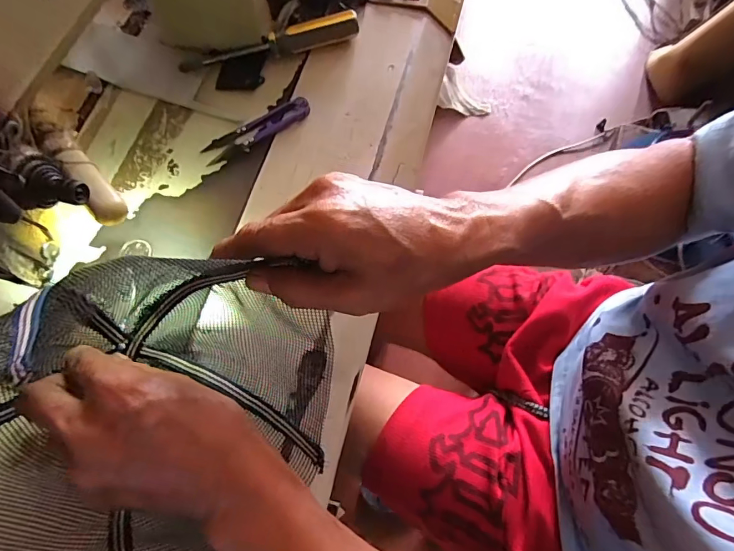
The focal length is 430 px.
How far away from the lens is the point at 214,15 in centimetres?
39.5

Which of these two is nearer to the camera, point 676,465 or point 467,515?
point 676,465

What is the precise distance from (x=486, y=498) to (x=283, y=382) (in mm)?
215

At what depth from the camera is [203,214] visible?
359mm

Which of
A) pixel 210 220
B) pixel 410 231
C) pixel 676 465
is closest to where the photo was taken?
pixel 410 231

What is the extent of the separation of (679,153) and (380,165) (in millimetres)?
213

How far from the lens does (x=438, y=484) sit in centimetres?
38.5

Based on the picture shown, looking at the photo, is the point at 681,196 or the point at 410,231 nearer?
the point at 410,231

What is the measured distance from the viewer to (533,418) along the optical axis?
0.411 metres

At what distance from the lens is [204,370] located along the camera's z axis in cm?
29.4

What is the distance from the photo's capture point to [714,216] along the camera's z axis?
30.3 centimetres

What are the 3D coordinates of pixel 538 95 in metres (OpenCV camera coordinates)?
(0.538, -0.563, 1.392)

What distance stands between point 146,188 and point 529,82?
1.365m

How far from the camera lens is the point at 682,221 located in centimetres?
31.6

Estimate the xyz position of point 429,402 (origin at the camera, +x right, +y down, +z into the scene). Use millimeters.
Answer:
(62, 127, 432)

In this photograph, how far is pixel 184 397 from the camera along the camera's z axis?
220mm

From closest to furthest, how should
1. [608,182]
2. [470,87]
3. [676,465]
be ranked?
[676,465] < [608,182] < [470,87]

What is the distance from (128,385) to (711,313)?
0.325 m

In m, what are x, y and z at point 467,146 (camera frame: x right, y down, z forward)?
(0.302, -0.386, 1.321)

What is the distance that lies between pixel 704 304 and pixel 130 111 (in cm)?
47.7

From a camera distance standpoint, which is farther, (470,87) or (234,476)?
(470,87)

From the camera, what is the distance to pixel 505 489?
36.7 cm
